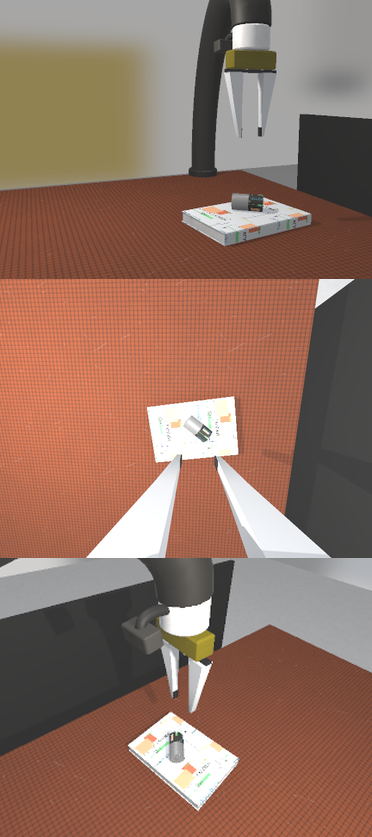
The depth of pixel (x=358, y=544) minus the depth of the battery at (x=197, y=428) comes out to 11 cm.
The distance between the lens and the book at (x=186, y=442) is 33 cm.
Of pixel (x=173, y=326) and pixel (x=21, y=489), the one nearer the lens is pixel (x=173, y=326).
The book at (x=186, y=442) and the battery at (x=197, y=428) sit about 6 cm from each other.
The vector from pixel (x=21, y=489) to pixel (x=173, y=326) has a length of 64 cm.
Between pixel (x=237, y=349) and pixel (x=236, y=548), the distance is 56 cm.
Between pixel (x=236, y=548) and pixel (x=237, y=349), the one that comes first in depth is pixel (x=237, y=349).
